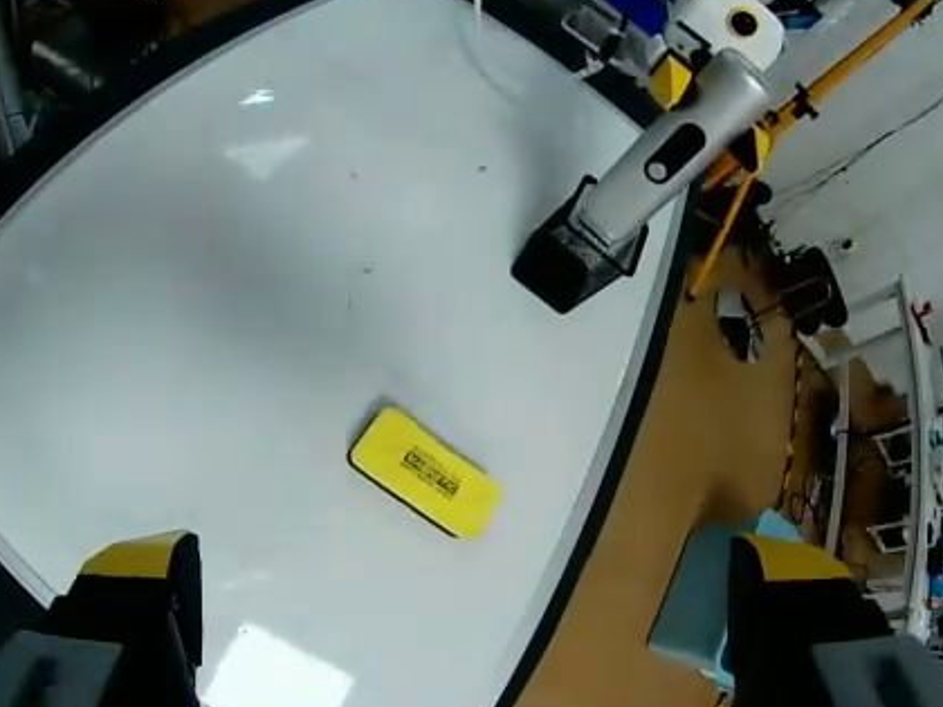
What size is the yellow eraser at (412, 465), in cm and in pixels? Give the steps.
True size ≈ 10.8 cm
Endpoints: (367, 431), (486, 520)
Apparent size = √((486 - 367)² + (520 - 431)²) = 149 px
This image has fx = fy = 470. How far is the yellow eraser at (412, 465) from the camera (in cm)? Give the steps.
Distance from the camera = focal length · true size / apparent size = 470 · 10.8 / 149 = 34.1 cm
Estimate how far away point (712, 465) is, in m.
1.570
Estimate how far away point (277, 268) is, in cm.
35.9
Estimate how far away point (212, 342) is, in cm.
31.8
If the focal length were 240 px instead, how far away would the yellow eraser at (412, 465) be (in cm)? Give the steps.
Distance from the camera = focal length · true size / apparent size = 240 · 10.8 / 149 = 17.4 cm
